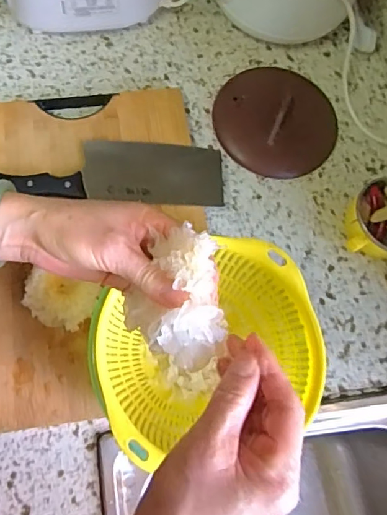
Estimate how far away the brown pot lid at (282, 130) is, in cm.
66.1
